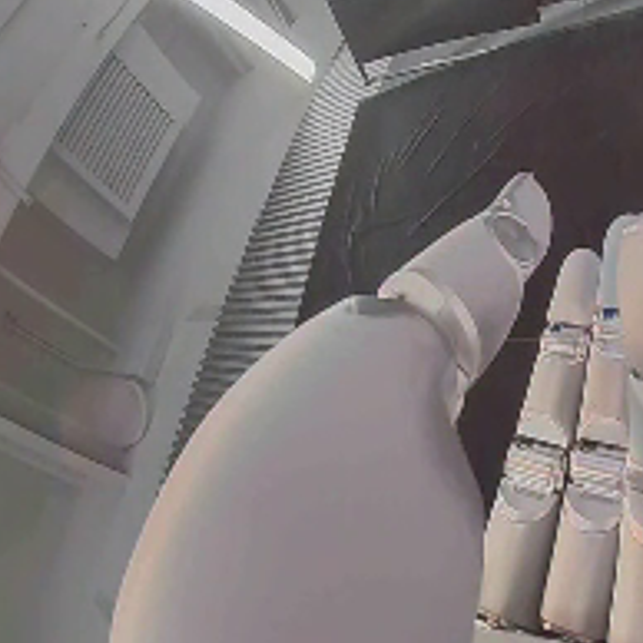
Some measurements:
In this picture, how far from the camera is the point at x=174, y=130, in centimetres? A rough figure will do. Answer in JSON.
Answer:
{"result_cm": 201}
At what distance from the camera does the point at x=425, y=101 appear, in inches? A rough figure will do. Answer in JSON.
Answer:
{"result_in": 49}
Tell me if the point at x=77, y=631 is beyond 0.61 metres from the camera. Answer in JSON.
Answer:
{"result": true}
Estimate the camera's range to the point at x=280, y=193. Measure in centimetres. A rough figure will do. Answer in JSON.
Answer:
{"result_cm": 160}
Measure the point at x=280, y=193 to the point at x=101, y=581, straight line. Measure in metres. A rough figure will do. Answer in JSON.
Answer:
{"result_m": 1.31}
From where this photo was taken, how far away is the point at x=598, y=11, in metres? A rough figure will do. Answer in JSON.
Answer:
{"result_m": 0.93}
